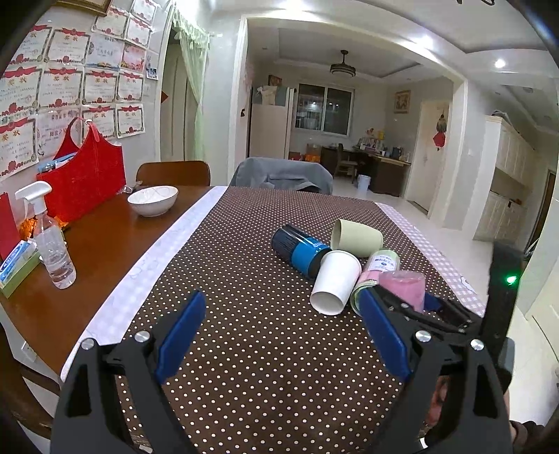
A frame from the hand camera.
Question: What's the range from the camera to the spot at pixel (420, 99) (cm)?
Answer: 287.1 cm

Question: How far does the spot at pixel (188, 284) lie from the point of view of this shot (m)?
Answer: 0.336 m

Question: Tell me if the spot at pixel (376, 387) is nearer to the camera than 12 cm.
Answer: no

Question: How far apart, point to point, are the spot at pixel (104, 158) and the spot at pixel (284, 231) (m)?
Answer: 0.786 m

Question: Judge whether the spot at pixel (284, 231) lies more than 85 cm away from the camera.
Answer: no

